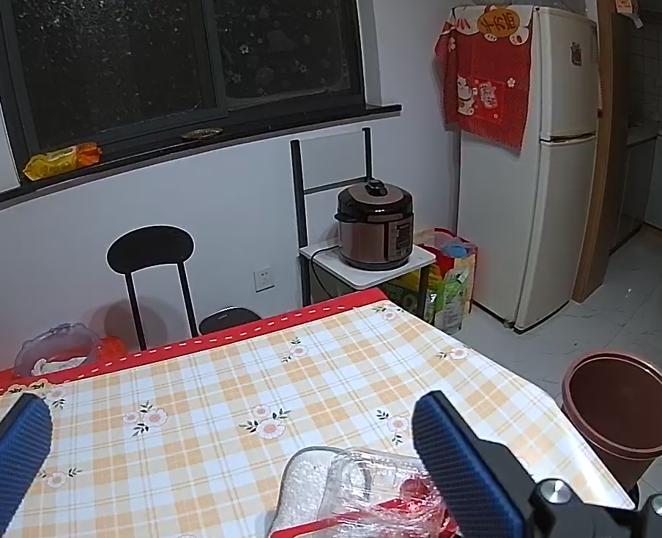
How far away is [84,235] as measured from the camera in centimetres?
130.4

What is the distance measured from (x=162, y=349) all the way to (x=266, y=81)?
122.9 cm

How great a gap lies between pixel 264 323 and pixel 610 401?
71.7 cm

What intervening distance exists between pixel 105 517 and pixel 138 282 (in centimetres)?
113.7

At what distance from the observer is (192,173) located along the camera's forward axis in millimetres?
1450

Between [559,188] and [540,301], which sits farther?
[540,301]

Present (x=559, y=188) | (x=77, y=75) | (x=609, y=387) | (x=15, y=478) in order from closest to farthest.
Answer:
(x=15, y=478) < (x=609, y=387) < (x=77, y=75) < (x=559, y=188)

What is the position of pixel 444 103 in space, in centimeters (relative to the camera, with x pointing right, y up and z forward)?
(54.1, 73.3, 191.3)

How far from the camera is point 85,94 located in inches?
48.80

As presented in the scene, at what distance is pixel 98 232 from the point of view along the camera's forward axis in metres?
1.328

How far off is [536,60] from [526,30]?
0.381ft

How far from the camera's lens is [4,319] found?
1219 mm

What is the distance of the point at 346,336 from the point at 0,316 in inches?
47.14

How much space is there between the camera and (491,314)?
207.2 centimetres

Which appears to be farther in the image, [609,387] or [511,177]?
[511,177]

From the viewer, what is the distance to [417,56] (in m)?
1.794

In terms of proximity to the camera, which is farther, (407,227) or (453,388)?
(407,227)

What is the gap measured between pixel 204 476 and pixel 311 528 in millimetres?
222

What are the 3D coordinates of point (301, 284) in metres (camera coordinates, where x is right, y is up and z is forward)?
(-0.124, -0.062, 1.900)

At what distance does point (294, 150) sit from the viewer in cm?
163.8

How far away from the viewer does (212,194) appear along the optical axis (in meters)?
1.524

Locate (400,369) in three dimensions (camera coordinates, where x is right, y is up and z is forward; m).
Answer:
(0.114, -0.157, 0.705)

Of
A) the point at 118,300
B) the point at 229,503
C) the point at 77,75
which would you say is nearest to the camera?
the point at 229,503
